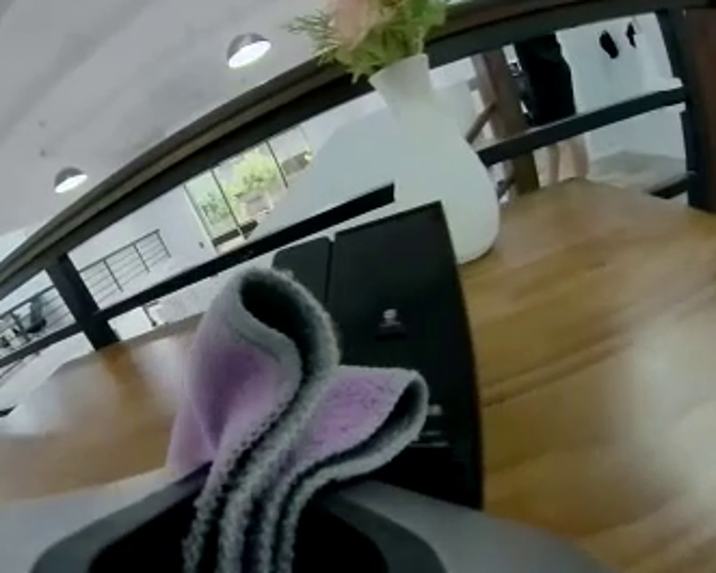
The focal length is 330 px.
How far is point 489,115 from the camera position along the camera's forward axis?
2.062 metres

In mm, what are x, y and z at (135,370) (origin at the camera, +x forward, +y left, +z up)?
(424, 343, -134)

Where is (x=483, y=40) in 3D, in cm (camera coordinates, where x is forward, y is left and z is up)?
(51.0, -23.7, 41.0)

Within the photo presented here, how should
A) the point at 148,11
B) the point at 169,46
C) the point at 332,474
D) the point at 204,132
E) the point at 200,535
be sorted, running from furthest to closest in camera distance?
the point at 169,46 > the point at 148,11 > the point at 204,132 > the point at 332,474 > the point at 200,535

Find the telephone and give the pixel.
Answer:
(422, 297)

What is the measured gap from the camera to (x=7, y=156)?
11.463ft

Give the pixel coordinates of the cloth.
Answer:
[282,385]

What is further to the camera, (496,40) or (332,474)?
(496,40)

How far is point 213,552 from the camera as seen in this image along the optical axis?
0.197 ft

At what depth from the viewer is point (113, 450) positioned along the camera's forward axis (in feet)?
0.851

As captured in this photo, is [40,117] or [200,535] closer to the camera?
[200,535]

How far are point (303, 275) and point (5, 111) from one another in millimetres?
6205

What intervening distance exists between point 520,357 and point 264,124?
51.3 cm

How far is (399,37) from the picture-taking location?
278 millimetres

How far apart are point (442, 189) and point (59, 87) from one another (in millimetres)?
6004

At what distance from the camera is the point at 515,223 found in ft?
1.491

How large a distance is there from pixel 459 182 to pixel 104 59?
5.766 meters

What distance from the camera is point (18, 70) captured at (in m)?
2.401

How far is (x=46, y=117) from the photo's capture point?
3485mm
